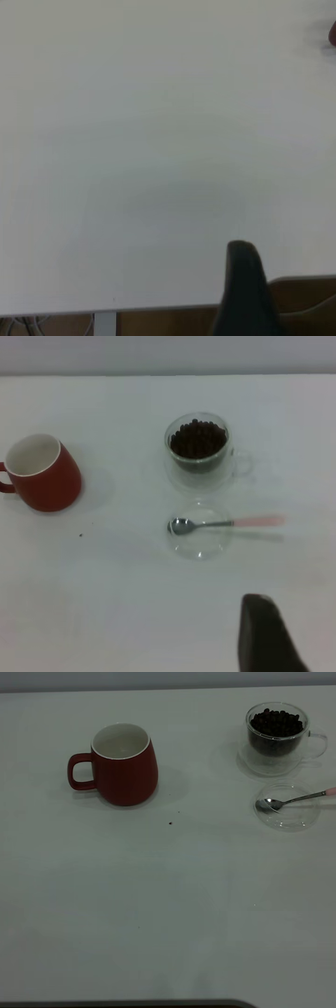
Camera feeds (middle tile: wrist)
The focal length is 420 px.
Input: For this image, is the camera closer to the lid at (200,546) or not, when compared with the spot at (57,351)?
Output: yes
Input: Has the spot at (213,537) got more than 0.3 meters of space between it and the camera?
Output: yes
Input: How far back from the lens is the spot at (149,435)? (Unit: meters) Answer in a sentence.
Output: Relative to the camera, the spot at (149,435) sits at a depth of 0.68 meters.
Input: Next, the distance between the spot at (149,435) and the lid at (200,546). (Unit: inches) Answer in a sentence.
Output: In the real scene, the spot at (149,435) and the lid at (200,546) are separated by 9 inches, point to point.
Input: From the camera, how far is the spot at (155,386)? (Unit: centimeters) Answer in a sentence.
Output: The distance between the lens and the spot at (155,386) is 74 centimeters.
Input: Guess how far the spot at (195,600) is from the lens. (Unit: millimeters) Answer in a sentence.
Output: The distance from the camera to the spot at (195,600) is 515 millimeters.
